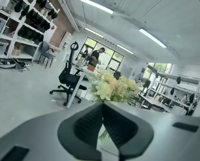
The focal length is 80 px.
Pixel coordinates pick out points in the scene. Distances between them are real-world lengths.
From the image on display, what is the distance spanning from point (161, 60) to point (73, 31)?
5633mm

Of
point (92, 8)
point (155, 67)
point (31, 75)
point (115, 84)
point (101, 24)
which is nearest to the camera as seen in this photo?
point (115, 84)

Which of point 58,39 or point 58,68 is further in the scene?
point 58,39

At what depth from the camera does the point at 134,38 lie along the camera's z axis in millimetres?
3406

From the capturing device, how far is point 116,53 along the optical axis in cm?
457.5

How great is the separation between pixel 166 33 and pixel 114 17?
2.04 meters

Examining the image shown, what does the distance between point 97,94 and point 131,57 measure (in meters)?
5.04

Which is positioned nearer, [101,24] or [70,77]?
[70,77]

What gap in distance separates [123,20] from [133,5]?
2.182ft

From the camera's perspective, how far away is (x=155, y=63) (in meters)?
4.07

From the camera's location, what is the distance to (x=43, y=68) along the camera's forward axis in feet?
7.52

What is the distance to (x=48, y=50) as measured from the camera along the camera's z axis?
273.4cm

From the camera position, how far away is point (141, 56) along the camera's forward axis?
4.40 m

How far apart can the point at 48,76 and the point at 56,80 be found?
0.24 metres

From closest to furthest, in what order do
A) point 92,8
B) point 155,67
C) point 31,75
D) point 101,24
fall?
point 31,75 < point 92,8 < point 101,24 < point 155,67

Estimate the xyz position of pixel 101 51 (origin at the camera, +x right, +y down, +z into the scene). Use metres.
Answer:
(0.060, -1.075, 2.877)

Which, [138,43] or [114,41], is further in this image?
[114,41]

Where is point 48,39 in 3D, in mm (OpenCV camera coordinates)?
(-1952, -1455, 2410)

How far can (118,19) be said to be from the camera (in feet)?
8.09

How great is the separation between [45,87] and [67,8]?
10.991ft

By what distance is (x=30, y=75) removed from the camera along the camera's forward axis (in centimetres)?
156.3

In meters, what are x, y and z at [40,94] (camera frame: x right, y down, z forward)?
(-1.120, 0.305, 1.326)

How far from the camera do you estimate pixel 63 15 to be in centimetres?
293.0
